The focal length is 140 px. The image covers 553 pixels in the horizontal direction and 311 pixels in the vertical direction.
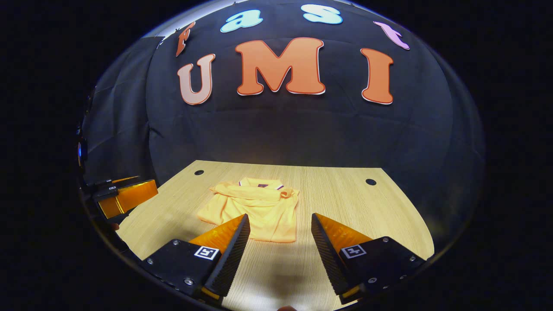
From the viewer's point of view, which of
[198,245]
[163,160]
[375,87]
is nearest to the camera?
[198,245]

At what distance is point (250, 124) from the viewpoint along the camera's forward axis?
595 mm

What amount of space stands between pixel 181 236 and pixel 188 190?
9.68 inches

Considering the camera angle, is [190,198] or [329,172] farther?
[329,172]

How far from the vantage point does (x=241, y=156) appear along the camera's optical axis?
0.703 m

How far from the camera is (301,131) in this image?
57.8 cm

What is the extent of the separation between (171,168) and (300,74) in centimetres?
95.9

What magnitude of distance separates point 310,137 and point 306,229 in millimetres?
420

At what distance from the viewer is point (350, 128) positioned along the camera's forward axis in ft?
1.723

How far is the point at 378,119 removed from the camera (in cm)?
46.8

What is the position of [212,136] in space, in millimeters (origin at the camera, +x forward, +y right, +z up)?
(664, -341, 136)

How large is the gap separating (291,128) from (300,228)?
43.8cm

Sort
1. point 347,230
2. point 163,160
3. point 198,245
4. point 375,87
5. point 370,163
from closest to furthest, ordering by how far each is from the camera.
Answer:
point 198,245 → point 347,230 → point 375,87 → point 370,163 → point 163,160

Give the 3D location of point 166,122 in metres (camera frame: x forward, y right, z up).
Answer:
(0.590, -0.647, 0.243)

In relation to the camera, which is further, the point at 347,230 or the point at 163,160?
the point at 163,160

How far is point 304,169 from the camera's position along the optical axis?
2.046 feet

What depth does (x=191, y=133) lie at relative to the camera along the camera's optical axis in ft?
2.215

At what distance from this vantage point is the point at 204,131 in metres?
0.658

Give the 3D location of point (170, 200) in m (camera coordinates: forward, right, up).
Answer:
(0.391, -0.406, -0.180)

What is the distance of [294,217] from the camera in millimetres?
359

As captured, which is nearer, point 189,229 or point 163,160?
point 189,229

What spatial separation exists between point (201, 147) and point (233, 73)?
491 mm

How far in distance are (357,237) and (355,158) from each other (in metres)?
0.609
